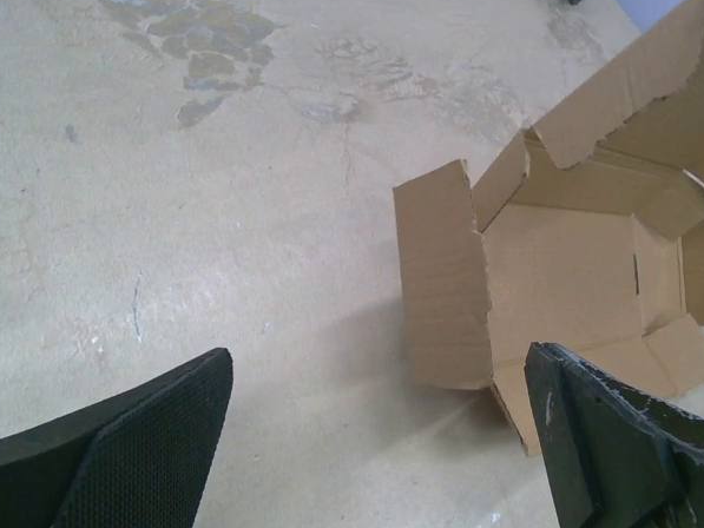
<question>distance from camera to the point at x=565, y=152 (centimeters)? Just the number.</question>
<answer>19.3</answer>
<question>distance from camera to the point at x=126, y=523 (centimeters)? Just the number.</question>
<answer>9.5</answer>
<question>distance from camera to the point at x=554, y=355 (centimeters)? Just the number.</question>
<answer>13.1</answer>
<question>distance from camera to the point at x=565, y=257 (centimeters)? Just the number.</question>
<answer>30.5</answer>
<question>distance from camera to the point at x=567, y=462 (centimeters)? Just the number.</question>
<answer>10.8</answer>
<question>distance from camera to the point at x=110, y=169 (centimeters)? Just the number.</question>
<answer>27.0</answer>
